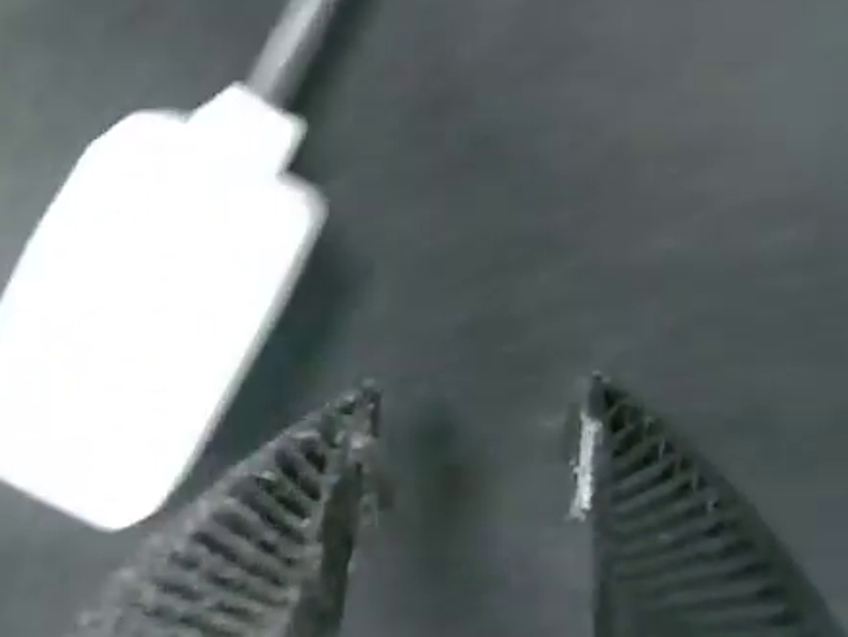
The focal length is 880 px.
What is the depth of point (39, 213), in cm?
13.3
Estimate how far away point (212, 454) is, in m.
0.143
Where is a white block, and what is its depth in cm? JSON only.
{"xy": [130, 320], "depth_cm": 11.8}
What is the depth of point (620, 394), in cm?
12.2
